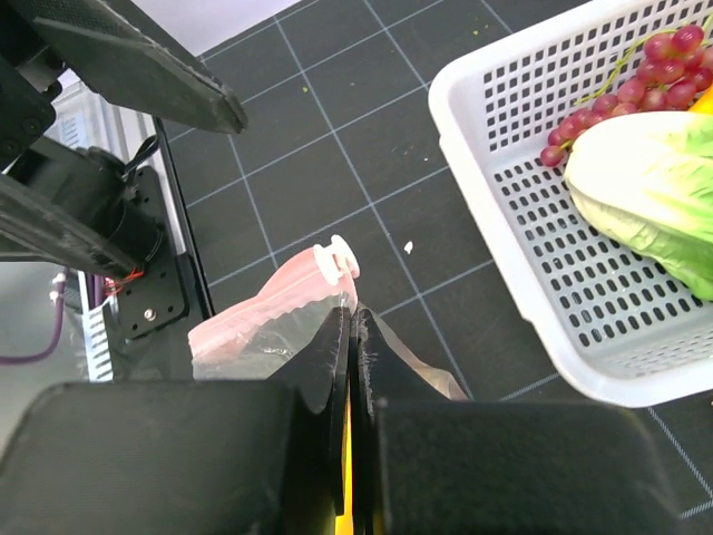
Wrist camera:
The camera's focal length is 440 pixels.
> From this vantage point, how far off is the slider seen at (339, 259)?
14.2 cm
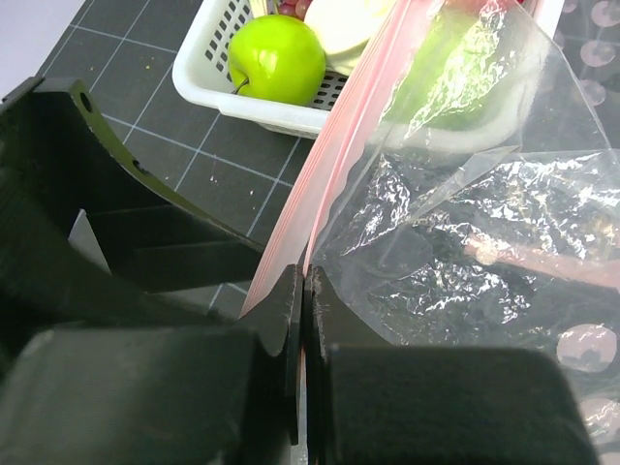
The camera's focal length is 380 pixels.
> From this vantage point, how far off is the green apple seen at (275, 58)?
28.9 cm
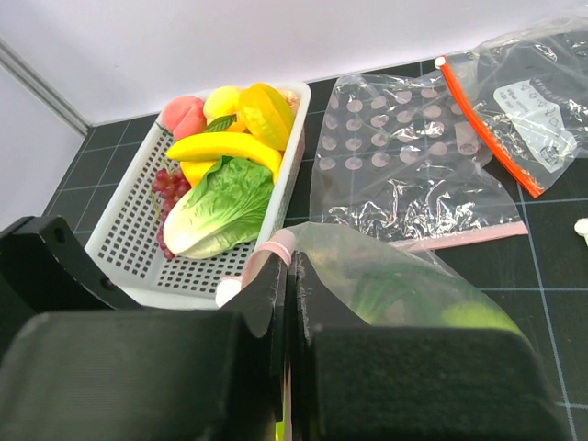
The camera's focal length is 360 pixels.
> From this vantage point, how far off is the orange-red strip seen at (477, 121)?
46.7 cm
